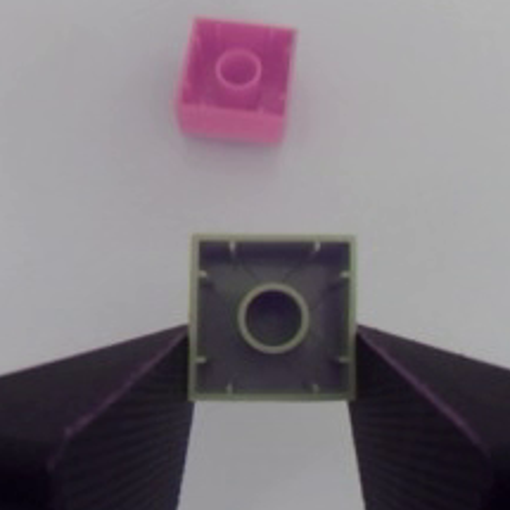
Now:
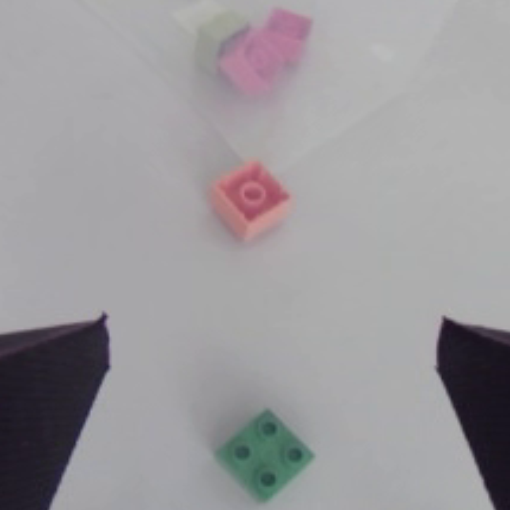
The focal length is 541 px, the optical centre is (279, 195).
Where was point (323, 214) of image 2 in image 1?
out of view
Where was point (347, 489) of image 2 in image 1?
out of view
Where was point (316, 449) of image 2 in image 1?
out of view
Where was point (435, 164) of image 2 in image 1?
out of view
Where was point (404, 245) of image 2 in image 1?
out of view
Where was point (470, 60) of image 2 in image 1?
out of view
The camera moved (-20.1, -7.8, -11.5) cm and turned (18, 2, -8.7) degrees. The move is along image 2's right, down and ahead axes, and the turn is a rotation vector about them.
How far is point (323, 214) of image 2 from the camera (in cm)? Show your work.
Same point in image 1: out of view, so can't triangulate
Estimated depth: about 31.4 cm
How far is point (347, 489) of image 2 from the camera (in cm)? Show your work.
Same point in image 1: out of view, so can't triangulate
Estimated depth: about 22.8 cm
